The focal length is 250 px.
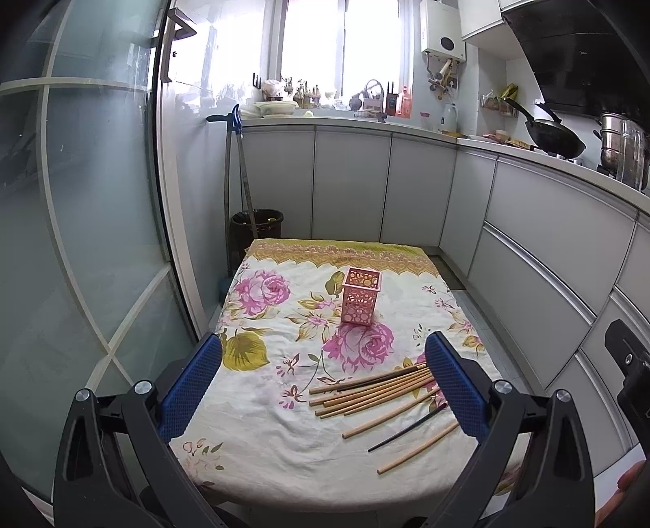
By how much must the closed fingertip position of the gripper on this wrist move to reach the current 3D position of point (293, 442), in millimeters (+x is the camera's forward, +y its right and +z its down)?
(165, -45, 221)

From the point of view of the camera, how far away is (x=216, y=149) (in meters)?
0.89

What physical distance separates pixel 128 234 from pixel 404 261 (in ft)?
2.47

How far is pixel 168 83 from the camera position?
32.0 cm

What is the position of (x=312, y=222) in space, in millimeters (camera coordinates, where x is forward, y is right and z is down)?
(1412, -74, -246)

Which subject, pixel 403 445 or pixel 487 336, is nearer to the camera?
pixel 403 445

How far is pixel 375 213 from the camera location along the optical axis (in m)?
1.39

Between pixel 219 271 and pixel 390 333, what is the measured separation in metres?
0.82

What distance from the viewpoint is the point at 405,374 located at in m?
0.42

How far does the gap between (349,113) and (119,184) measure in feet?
5.58

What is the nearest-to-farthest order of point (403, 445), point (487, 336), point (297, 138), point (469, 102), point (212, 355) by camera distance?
1. point (212, 355)
2. point (403, 445)
3. point (487, 336)
4. point (297, 138)
5. point (469, 102)

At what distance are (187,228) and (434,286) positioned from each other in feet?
2.61

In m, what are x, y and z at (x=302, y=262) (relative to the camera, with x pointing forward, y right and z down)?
(0.745, -0.068, -0.009)

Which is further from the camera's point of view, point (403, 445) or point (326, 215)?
point (326, 215)

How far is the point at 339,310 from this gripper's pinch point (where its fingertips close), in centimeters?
45.5

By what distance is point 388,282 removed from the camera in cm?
68.9

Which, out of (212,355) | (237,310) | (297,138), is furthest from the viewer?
(297,138)

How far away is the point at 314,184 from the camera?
1298mm

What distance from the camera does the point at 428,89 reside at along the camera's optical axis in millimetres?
1443

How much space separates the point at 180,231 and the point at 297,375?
39.7 cm

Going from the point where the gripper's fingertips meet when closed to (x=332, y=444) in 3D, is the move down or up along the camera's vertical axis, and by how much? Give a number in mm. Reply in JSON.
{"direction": "down", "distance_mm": 225}

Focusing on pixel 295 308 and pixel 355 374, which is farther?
pixel 295 308

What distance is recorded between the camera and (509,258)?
2.722 ft

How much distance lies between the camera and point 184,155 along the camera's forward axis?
2.137ft

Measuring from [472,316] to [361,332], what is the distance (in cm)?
82.1

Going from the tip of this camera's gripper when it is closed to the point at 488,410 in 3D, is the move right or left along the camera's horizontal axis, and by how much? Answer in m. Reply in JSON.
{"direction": "right", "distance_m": 0.055}

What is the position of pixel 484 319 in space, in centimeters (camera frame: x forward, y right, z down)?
(100.9, 76.6, 26.0)
